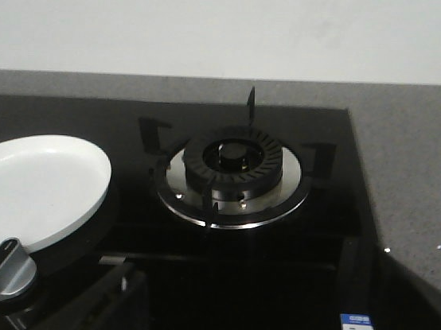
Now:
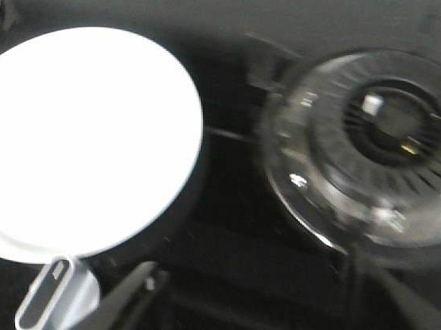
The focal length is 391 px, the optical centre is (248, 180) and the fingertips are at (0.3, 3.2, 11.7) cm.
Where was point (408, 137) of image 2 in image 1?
[241, 159]
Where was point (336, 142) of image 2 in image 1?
[198, 165]
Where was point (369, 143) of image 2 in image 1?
[219, 167]
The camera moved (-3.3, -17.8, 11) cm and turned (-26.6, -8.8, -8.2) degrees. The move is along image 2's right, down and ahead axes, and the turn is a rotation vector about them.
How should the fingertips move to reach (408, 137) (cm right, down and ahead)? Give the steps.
Match in image 1: (241, 159)
Lens distortion: small
With the camera's turn undone = (241, 159) rotated by (26.6, 8.8, 8.2) degrees = (324, -40)
Disparity in y = -40 - 137 = -177 px
Pixels from centre = -40 - 180 = -220 px
Depth = (focal length * move down - pixels from centre * move ahead) / disparity = (391 * (-17.8) - (-220) * 11) / (-177) = (-6959.8 - (-2420)) / (-177) = -4539.8 / (-177) = 25.6 cm
Right of the camera = (x - centre x) * depth / focal length = (408 - 248) * 25.6 / 391 = 10.5 cm
Down from the camera = (y - centre y) * depth / focal length = (137 - 180) * 25.6 / 391 = -2.8 cm
From the fingertips = (right, down, depth) - fingertips = (10.5, -2.8, 25.6) - (0.3, 3.2, 11.7) = (10.2, -6.0, 13.9) cm
Between the fingers? no
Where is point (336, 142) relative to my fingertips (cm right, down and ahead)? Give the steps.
Match in image 1: (198, 165)
Lens distortion: small
With the camera's turn undone = (198, 165) rotated by (26.6, 8.8, 8.2) degrees = (274, -37)
Disparity in y = -37 - 142 = -179 px
Pixels from centre = -37 - 180 = -217 px
Depth = (focal length * move down - pixels from centre * move ahead) / disparity = (391 * (-17.8) - (-217) * 11) / (-179) = (-6959.8 - (-2387)) / (-179) = -4572.8 / (-179) = 25.5 cm
Right of the camera = (x - centre x) * depth / focal length = (336 - 248) * 25.5 / 391 = 5.7 cm
Down from the camera = (y - centre y) * depth / focal length = (142 - 180) * 25.5 / 391 = -2.5 cm
From the fingertips = (right, down, depth) - fingertips = (5.7, -2.5, 25.5) - (0.3, 3.2, 11.7) = (5.4, -5.7, 13.8) cm
Between the fingers? no
